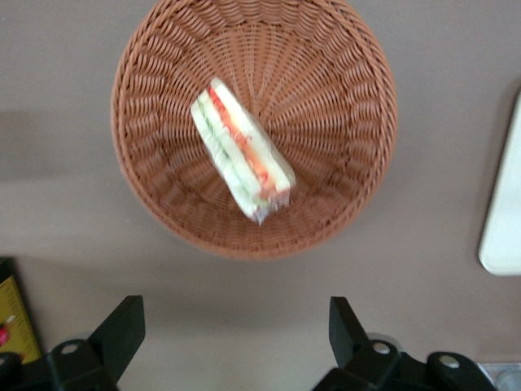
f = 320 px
the tray @ (505,219) left or right of hand = right
end effector proximity winner the sandwich @ (242,151) vs the basket @ (341,98) = sandwich
fingertip advance needed to reach the tray @ (505,219) (inches) = 10.0
